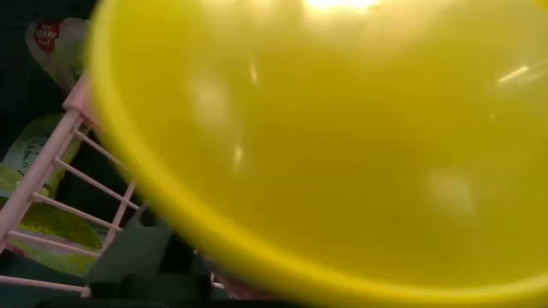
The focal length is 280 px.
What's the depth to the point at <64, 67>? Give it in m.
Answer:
The camera is 0.286 m from the point at <64, 67>.
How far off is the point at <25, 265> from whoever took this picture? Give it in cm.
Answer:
Depth: 35.8 cm.
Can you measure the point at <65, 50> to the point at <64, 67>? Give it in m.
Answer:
About 0.019 m apart.
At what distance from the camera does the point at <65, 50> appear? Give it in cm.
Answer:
27.5 cm, roughly.
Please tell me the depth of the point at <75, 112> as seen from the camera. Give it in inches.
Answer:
About 6.5 in.
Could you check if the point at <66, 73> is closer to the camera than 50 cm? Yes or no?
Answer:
Yes.
